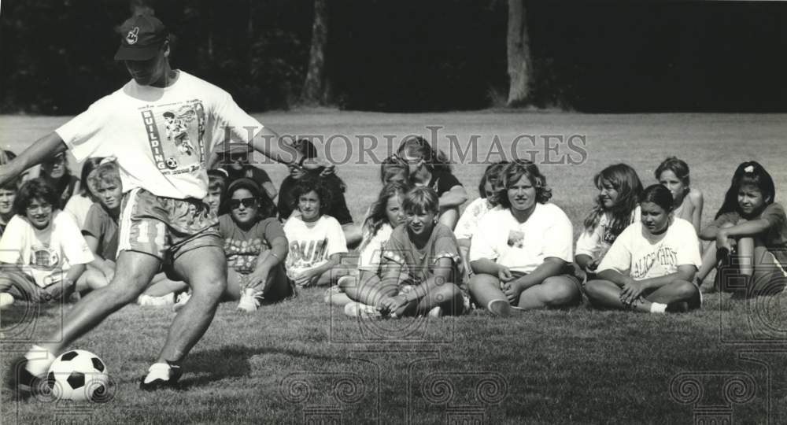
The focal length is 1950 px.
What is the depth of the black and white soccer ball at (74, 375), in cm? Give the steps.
Endpoints: (47, 375), (108, 375)
Physical size ≈ 27.9 cm
Apparent size = 108 - 47 = 61 px
Depth = focal length · physical size / apparent size = 1950 · 27.9 / 61 = 891.9 cm
